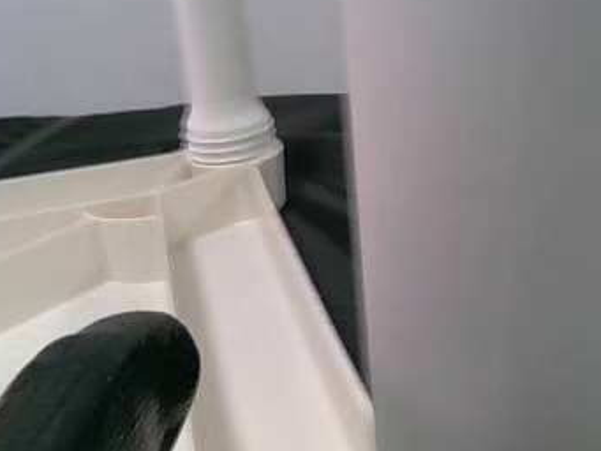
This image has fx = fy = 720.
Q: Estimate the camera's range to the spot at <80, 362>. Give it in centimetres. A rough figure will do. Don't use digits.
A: Seven centimetres.
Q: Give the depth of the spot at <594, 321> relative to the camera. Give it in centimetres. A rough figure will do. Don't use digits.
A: Six centimetres.
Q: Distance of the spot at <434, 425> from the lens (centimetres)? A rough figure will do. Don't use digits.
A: Seven centimetres.
